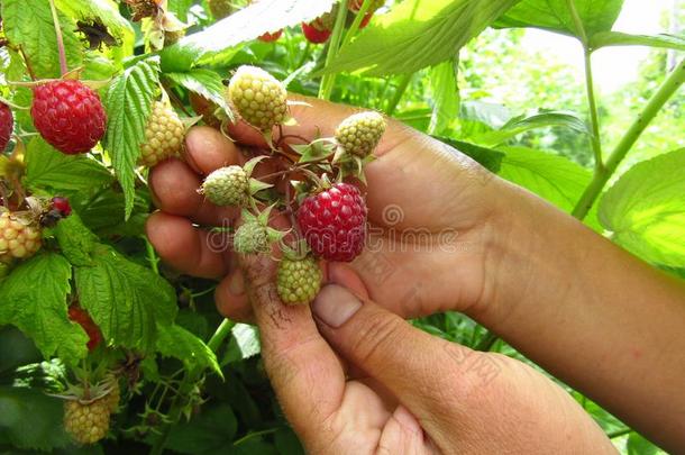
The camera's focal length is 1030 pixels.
In this image, is the ripe red raspberry @ 335,223 narrower than 9 mm?
Answer:
No
Planning a pinch grasp on the unripe green raspberry @ 257,98: how wide is it?
Answer:
20 mm
I'd like to know the width of the raspberry cluster @ 297,188.
Answer:
50 mm
